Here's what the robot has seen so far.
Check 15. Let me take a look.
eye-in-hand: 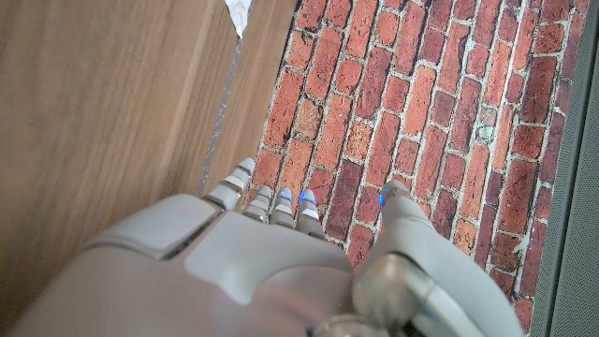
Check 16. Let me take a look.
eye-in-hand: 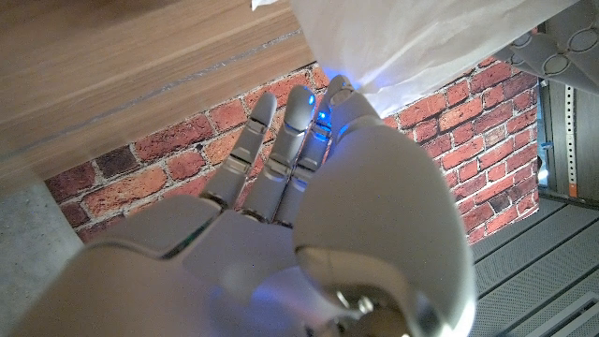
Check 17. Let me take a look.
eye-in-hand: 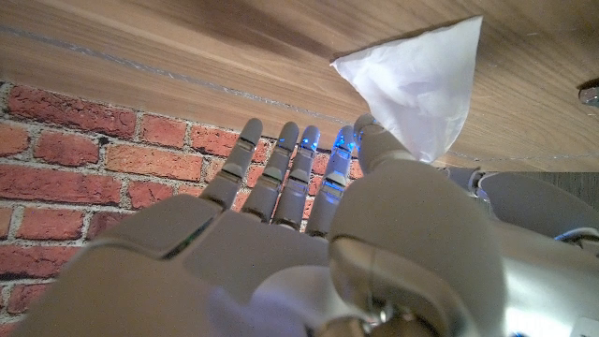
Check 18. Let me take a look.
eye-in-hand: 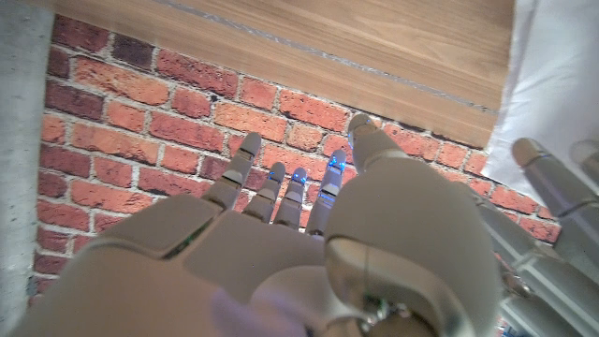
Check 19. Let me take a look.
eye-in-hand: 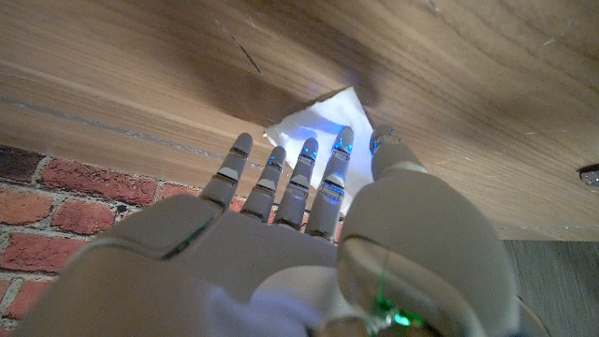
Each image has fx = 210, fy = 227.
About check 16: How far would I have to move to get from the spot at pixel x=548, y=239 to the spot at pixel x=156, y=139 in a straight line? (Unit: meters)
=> 2.353m
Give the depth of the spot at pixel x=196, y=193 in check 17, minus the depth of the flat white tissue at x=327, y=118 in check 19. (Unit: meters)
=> 0.347m
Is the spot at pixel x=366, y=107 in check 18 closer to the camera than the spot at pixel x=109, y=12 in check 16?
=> no
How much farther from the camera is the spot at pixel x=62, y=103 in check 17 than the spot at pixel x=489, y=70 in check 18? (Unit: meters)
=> 0.200m
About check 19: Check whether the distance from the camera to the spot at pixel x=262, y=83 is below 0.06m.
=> no
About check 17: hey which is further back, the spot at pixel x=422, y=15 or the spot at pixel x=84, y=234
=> the spot at pixel x=84, y=234
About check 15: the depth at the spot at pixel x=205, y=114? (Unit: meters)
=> 0.218m
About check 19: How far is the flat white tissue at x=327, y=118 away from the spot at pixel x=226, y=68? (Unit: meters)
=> 0.076m
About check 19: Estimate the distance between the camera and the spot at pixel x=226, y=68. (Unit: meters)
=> 0.140m
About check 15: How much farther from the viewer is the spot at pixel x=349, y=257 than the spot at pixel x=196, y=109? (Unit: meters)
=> 0.320m
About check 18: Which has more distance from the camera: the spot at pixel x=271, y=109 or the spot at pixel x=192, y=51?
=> the spot at pixel x=271, y=109
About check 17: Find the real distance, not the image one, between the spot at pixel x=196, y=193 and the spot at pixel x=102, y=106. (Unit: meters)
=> 0.244m
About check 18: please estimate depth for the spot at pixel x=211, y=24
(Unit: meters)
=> 0.283m
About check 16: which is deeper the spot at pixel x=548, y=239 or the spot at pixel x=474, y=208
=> the spot at pixel x=548, y=239
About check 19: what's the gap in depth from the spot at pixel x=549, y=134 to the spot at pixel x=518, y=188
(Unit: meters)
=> 0.105m
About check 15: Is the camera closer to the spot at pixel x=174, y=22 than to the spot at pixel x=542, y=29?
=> yes
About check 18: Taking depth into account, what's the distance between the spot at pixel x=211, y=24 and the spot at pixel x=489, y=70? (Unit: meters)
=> 0.331m
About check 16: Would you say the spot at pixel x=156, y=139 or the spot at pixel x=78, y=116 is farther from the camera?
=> the spot at pixel x=156, y=139
